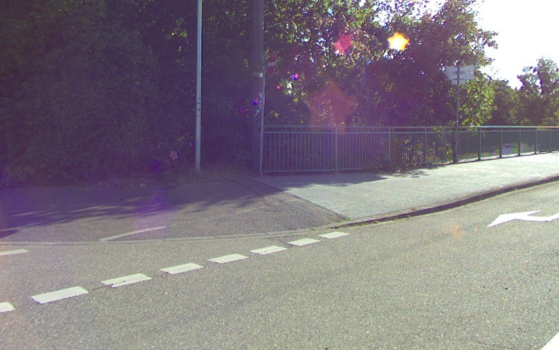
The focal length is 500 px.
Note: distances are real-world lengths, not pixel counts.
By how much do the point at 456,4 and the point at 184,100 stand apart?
43.7ft

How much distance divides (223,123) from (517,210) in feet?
26.2

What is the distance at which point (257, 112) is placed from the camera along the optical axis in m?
14.4

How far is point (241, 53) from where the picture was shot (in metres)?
13.6

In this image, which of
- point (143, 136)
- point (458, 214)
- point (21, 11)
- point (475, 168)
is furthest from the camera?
point (475, 168)

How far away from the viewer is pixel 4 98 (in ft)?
35.3

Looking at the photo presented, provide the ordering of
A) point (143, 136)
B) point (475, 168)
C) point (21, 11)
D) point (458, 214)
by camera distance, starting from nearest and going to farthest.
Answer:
point (458, 214) < point (21, 11) < point (143, 136) < point (475, 168)

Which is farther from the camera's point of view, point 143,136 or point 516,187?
point 143,136

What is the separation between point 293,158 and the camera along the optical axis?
1399 centimetres

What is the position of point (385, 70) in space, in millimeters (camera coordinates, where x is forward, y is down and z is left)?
(19898, -3892, -4040)

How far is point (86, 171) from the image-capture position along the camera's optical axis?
11.6 metres

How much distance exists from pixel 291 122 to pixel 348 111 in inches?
76.7

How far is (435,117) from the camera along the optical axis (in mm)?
20722

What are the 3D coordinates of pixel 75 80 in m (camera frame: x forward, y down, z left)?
(11.28, -2.13, 4.87)

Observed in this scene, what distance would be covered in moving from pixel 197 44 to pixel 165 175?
4.56 meters

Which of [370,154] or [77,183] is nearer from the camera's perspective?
[77,183]

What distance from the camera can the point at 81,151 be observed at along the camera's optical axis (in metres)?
11.4

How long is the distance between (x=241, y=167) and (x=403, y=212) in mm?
5278

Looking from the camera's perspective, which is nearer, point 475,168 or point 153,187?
point 153,187

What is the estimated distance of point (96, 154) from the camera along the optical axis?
11.5 metres

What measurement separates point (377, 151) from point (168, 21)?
768 centimetres

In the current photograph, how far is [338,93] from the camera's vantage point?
1450cm

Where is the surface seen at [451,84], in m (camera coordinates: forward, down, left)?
(20.60, -3.46, -6.68)
